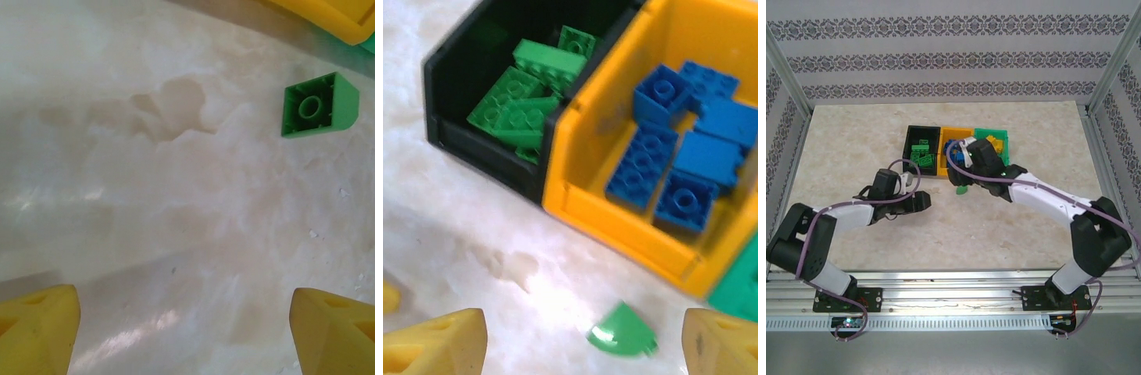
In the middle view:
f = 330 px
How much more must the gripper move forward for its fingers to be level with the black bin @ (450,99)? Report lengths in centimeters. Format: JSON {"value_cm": 19.9}
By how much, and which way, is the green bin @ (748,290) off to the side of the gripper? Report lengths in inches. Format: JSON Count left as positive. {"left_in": -3.6}
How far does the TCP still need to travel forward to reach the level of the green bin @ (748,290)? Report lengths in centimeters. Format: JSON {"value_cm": 7.0}
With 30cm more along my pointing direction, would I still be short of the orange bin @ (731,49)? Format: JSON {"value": false}
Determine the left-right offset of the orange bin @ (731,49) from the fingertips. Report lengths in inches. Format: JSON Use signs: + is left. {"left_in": -4.3}
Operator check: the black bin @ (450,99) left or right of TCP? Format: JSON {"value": "left"}
